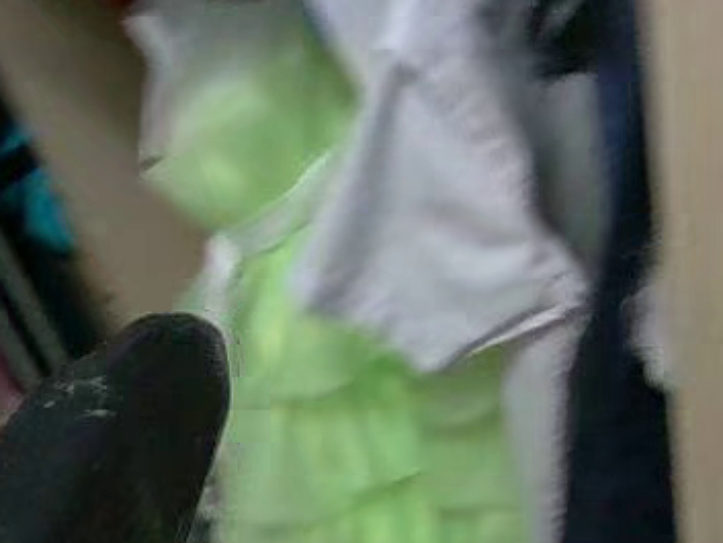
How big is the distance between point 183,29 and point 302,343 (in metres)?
0.24

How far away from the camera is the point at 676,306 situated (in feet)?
0.75

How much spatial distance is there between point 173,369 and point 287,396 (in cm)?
56.1

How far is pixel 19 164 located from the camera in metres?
0.95

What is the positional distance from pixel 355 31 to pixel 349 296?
6.67 inches

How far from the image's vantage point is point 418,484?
649mm

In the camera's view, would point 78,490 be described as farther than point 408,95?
No

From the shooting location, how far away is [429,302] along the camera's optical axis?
46.9cm

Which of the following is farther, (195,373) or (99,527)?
(195,373)

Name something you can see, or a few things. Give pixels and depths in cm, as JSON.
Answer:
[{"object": "white garment", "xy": [435, 212], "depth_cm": 45.4}]

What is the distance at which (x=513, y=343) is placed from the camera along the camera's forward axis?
47.3 cm

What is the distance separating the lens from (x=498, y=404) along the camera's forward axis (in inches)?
20.34

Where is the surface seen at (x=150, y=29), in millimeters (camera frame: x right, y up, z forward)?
(-146, 167, 602)

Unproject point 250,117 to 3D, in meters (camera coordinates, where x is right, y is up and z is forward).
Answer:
(-0.080, 0.112, 0.628)

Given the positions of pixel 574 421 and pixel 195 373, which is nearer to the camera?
pixel 195 373

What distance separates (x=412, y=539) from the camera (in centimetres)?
66.5

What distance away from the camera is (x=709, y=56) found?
18.8 cm

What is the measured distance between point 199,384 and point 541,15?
30.3 cm
